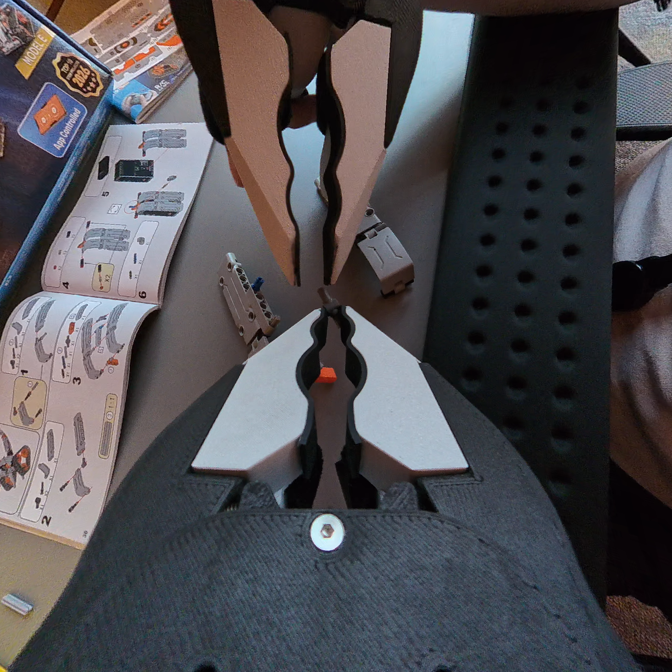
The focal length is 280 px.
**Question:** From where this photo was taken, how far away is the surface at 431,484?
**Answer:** approximately 6.1 cm

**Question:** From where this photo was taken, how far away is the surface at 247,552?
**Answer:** approximately 4.8 cm

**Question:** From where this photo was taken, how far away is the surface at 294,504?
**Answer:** approximately 18.2 cm

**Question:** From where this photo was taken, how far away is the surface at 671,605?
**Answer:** approximately 24.4 cm

